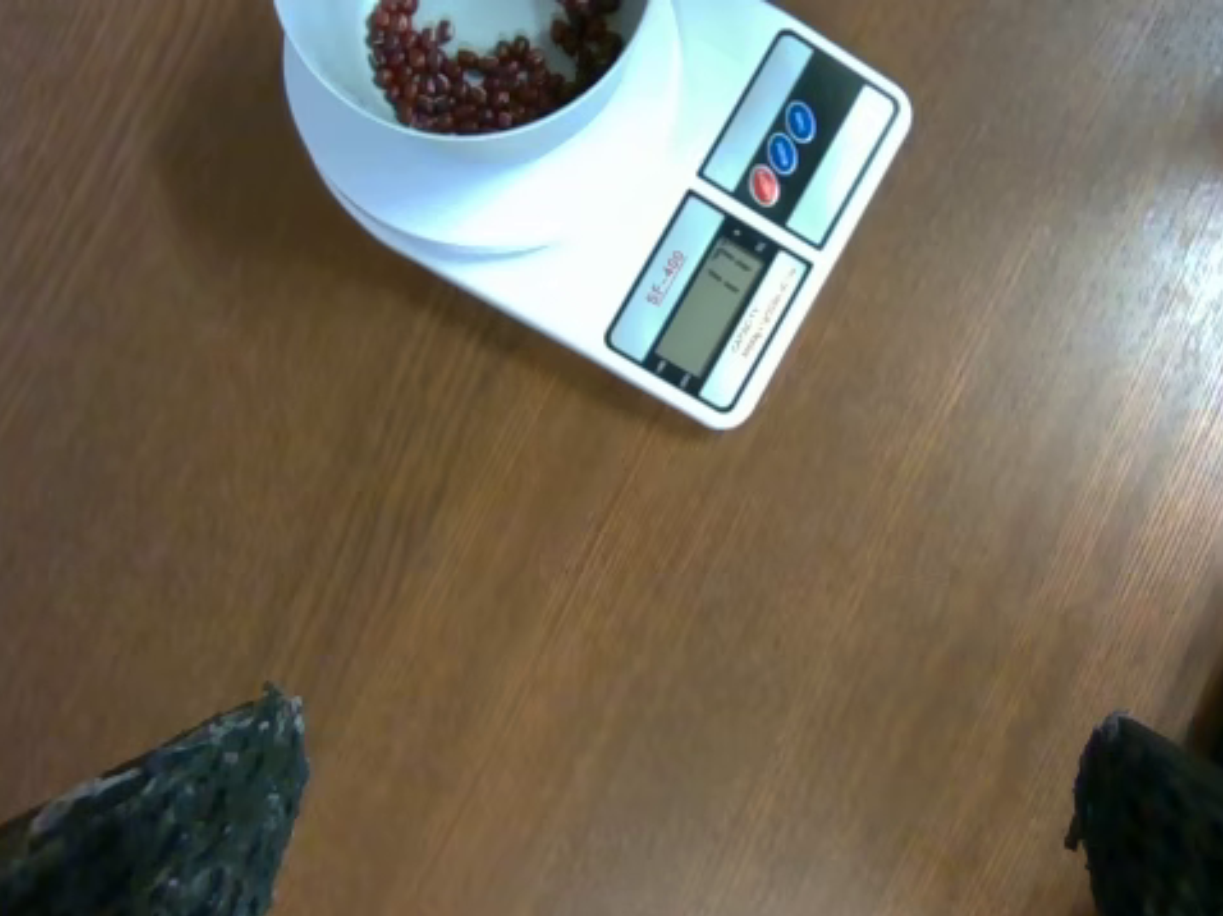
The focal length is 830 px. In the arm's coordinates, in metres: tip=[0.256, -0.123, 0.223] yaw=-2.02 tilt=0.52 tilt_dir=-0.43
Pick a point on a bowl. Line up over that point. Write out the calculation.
Bowl: pixel (336, 62)
Where the gripper would land: (708, 585)
Gap right in the image ≈ -0.120 m
Gap up in the image ≈ 0.170 m
Image right, in the arm's axes = (cos(yaw), sin(yaw)) = (cos(-2.02), sin(-2.02)) = (-0.434, -0.901)
Image up, in the arm's axes = (-sin(yaw), cos(yaw)) = (0.901, -0.434)
Move = gap right · image right + gap up · image up = -0.120 · (-0.434, -0.901) + 0.170 · (0.901, -0.434) = (0.205, 0.034) m
New position = tip + move = (0.256, -0.123) + (0.205, 0.034) = (0.461, -0.089) m
Distance to move = √(0.205² + 0.034²) = 0.208 m
Lined up before moving (within 0.02 m)? 0.208 ≥ 0.02, so no
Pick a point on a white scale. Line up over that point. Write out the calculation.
White scale: pixel (648, 241)
Where the gripper would land: (708, 585)
Gap right in the image ≈ -0.024 m
Gap up in the image ≈ 0.130 m
Image right, in the arm's axes = (cos(yaw), sin(yaw)) = (cos(-2.02), sin(-2.02)) = (-0.434, -0.901)
Image up, in the arm's axes = (-sin(yaw), cos(yaw)) = (0.901, -0.434)
Move = gap right · image right + gap up · image up = -0.024 · (-0.434, -0.901) + 0.130 · (0.901, -0.434) = (0.128, -0.035) m
New position = tip + move = (0.256, -0.123) + (0.128, -0.035) = (0.384, -0.158) m
Distance to move = √(0.128² + (-0.035)²) = 0.133 m
Lined up before moving (within 0.02 m)? 0.133 ≥ 0.02, so no
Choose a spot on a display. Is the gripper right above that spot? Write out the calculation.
Display: pixel (730, 272)
Where the gripper would land: (708, 585)
Gap right in the image ≈ 0.008 m
Gap up in the image ≈ 0.120 m
Image right, in the arm's axes = (cos(yaw), sin(yaw)) = (cos(-2.02), sin(-2.02)) = (-0.434, -0.901)
Image up, in the arm's axes = (-sin(yaw), cos(yaw)) = (0.901, -0.434)
Move = gap right · image right + gap up · image up = 0.008 · (-0.434, -0.901) + 0.120 · (0.901, -0.434) = (0.105, -0.059) m
New position = tip + move = (0.256, -0.123) + (0.105, -0.059) = (0.361, -0.182) m
Distance to move = √(0.105² + (-0.059)²) = 0.120 m
Lined up (within 0.02 m)? 0.120 ≥ 0.02, so no
